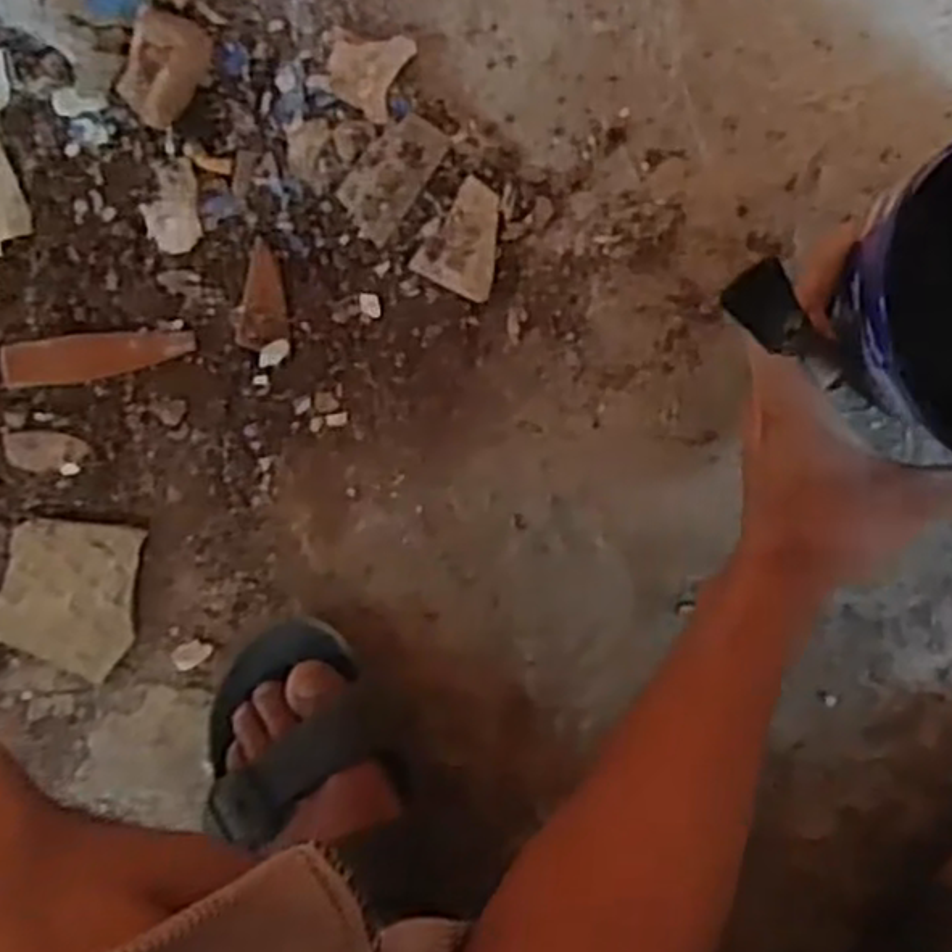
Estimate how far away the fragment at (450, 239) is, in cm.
57.8
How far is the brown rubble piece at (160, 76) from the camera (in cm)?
56.1
